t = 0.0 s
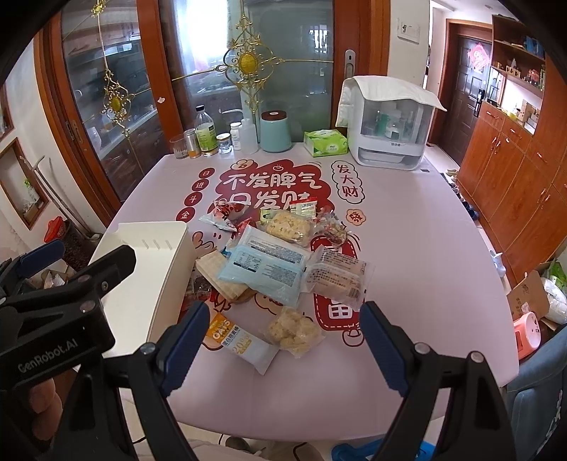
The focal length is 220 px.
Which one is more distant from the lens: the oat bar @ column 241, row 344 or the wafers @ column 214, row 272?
the wafers
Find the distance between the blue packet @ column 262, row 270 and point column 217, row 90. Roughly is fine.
about 70 centimeters
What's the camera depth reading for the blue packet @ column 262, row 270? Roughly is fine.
about 37 centimeters
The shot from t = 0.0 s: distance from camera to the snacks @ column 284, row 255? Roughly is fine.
about 40 centimeters
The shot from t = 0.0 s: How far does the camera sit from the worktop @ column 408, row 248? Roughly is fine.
about 44 centimeters
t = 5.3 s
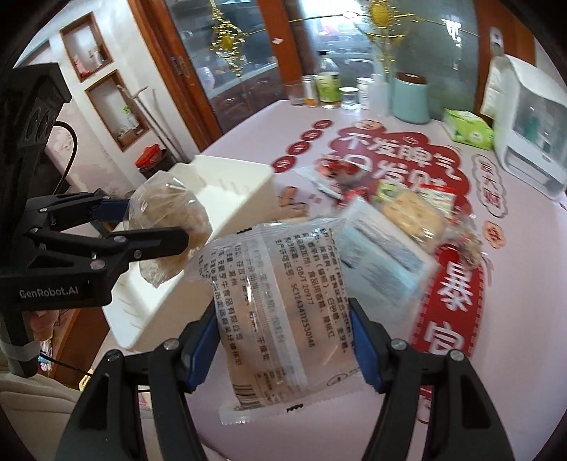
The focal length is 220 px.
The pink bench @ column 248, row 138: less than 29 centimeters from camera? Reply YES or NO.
NO
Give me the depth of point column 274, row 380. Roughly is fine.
about 9 centimeters
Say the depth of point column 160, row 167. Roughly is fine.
about 120 centimeters
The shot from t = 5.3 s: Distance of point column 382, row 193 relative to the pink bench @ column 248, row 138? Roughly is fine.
about 42 centimeters
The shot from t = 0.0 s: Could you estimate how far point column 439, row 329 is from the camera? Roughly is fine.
about 31 centimeters
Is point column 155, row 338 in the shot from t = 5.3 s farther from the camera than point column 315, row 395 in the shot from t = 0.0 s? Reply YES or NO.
NO
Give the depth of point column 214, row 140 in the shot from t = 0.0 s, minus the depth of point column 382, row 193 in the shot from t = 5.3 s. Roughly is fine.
40 centimeters
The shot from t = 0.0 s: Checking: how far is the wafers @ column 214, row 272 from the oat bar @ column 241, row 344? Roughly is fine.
about 14 centimeters
